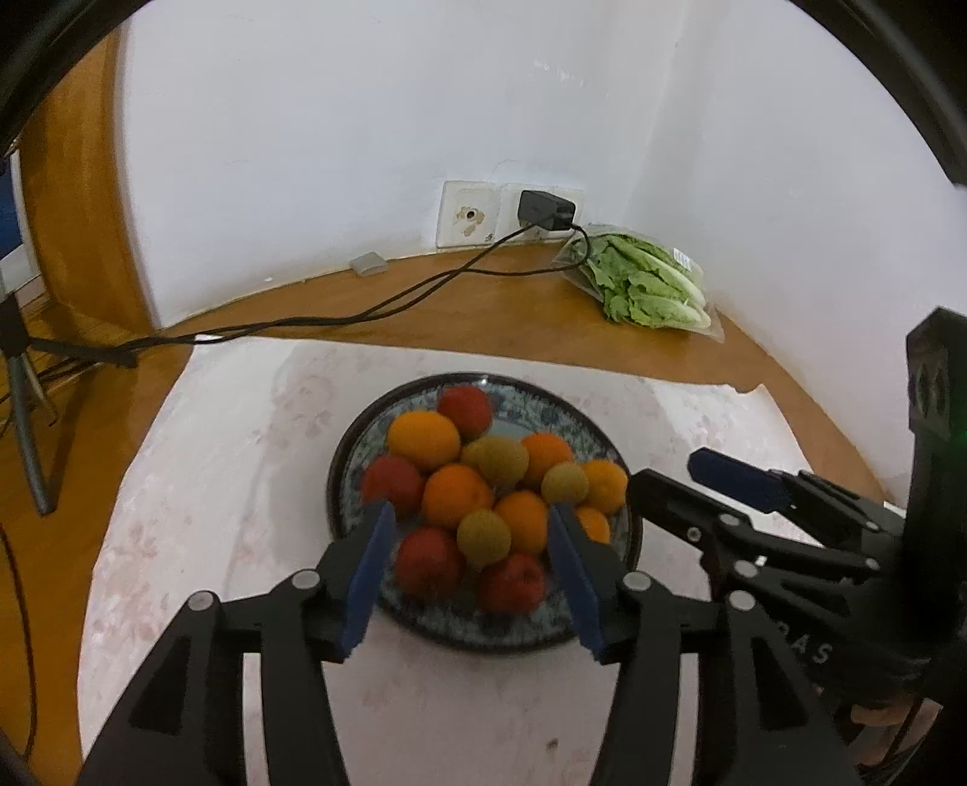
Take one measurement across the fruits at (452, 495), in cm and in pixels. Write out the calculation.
Real size ≈ 3.3 cm
Endpoints: (421, 513), (483, 478)
Apparent size = √((483 − 421)² + (513 − 478)²) = 71 px
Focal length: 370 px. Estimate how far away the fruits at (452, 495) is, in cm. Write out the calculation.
Distance = focal length × real size / apparent size = 370 × 3.3 / 71 = 17.2 cm
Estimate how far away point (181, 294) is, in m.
0.262
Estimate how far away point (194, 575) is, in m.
0.140
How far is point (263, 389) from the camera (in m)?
0.232
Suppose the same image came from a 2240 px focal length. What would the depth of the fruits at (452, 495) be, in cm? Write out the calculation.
Distance = focal length × real size / apparent size = 2240 × 3.3 / 71 = 104.1 cm
